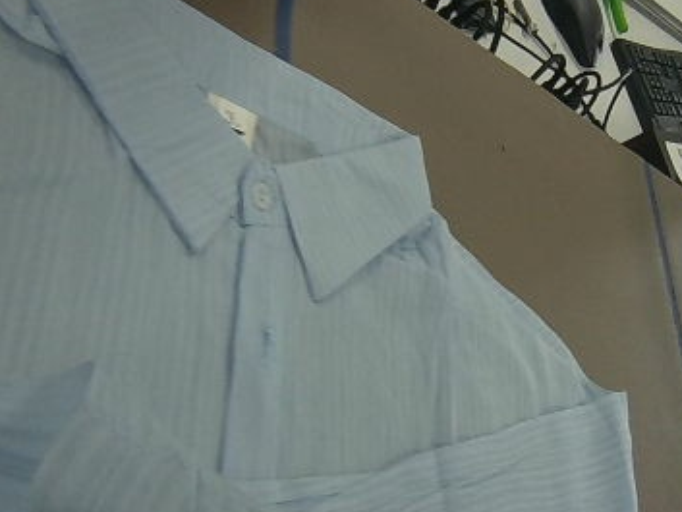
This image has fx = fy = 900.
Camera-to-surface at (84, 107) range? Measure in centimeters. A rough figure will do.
36
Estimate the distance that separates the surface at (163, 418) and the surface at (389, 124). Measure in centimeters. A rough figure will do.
23
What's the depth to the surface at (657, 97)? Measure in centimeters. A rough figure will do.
101
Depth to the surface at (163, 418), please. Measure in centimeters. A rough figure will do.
33
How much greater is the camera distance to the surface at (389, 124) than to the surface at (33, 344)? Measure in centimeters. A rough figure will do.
20
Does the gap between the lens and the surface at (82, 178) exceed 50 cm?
No
